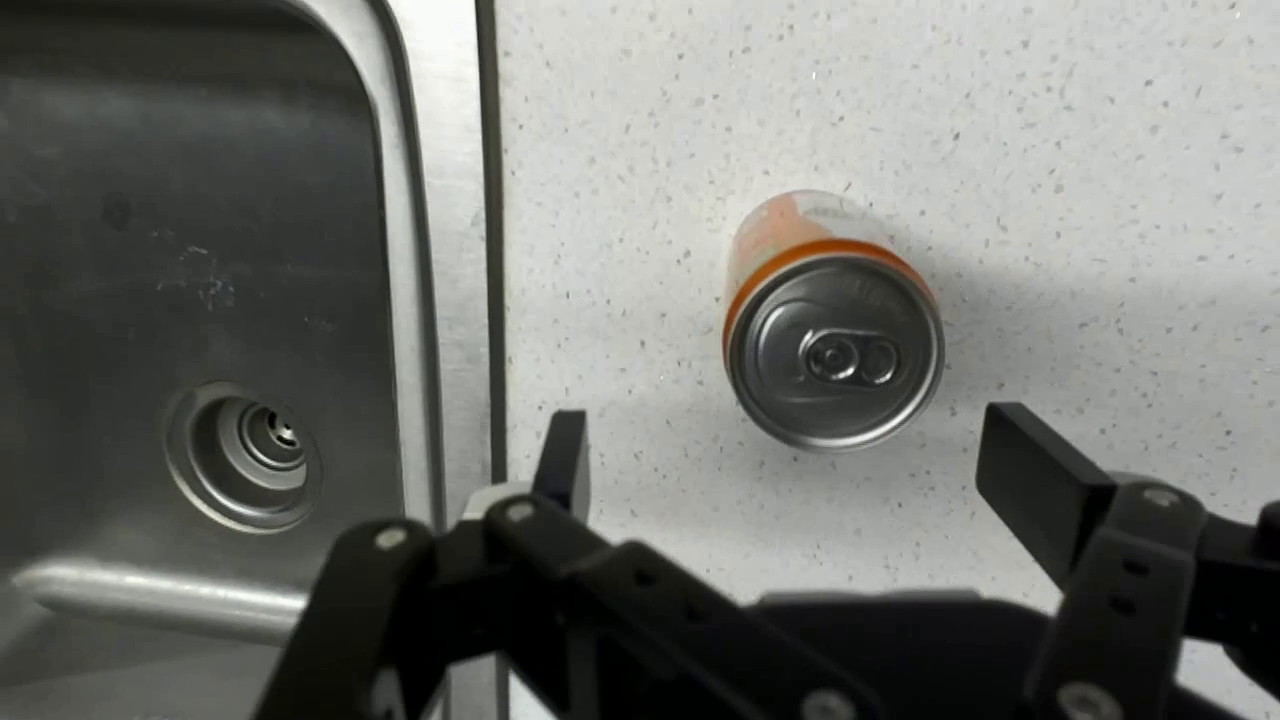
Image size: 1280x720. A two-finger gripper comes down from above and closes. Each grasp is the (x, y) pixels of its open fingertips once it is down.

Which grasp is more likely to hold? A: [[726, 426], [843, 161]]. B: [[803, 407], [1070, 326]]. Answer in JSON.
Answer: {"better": "A", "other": "finger_hits_object"}

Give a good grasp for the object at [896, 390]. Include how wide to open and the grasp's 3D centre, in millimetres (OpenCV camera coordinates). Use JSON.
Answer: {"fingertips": [[697, 362], [955, 272]], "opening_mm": 77, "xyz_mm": [51, -12, 214]}

